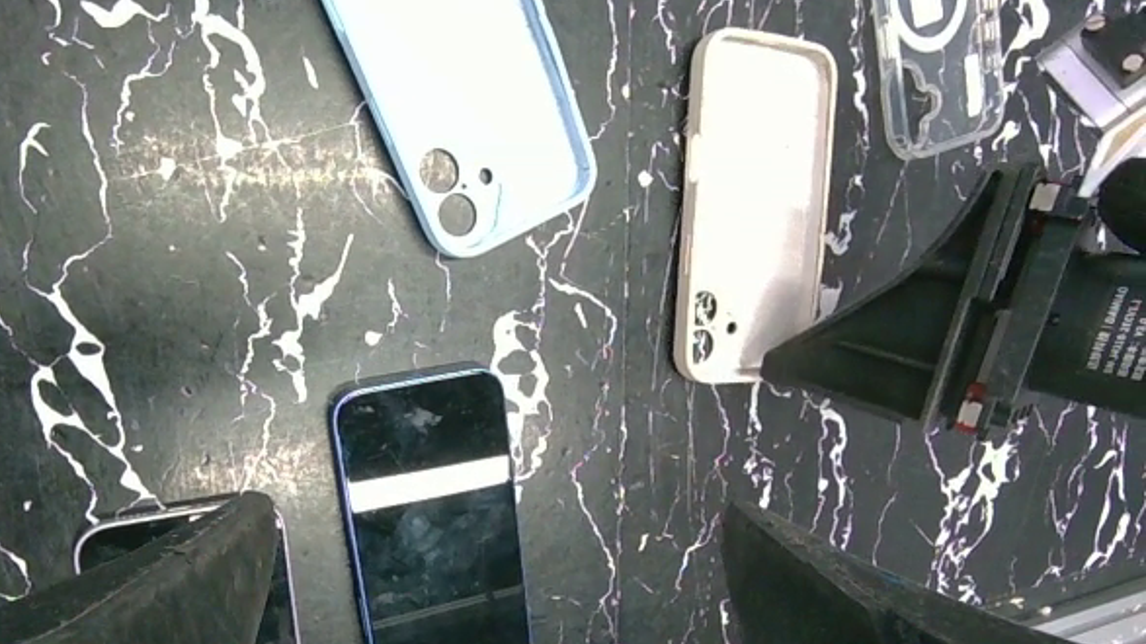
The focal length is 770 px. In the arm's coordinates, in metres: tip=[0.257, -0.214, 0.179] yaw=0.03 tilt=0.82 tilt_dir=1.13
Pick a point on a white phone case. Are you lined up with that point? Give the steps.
White phone case: at (762, 88)
Where the gripper would land, going straight down: (318, 409)
Error right in the image ≈ 0.199 m
Error up in the image ≈ 0.135 m
Image right, in the arm's axes = (cos(yaw), sin(yaw)) = (cos(0.03), sin(0.03)) = (1.000, 0.030)
Image up, in the arm's axes = (-sin(yaw), cos(yaw)) = (-0.030, 1.000)
Move = error right × image right + error up × image up = 0.199 × (1.000, 0.030) + 0.135 × (-0.030, 1.000) = (0.195, 0.141) m
Goal = tip + move = (0.257, -0.214) + (0.195, 0.141) = (0.452, -0.073) m
Length of the move = √(0.195² + 0.141²) = 0.241 m
Lined up (within 0.02 m)? 0.241 ≥ 0.02, so no
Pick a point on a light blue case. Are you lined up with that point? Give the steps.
Light blue case: at (446, 30)
Where the gripper would land, going straight down: (318, 409)
Error right in the image ≈ 0.048 m
Error up in the image ≈ 0.139 m
Image right, in the arm's axes = (cos(yaw), sin(yaw)) = (cos(0.03), sin(0.03)) = (1.000, 0.030)
Image up, in the arm's axes = (-sin(yaw), cos(yaw)) = (-0.030, 1.000)
Move = error right × image right + error up × image up = 0.048 × (1.000, 0.030) + 0.139 × (-0.030, 1.000) = (0.044, 0.140) m
Goal = tip + move = (0.257, -0.214) + (0.044, 0.140) = (0.301, -0.074) m
Length of the move = √(0.044² + 0.140²) = 0.147 m
Lined up (within 0.02 m)? 0.147 ≥ 0.02, so no
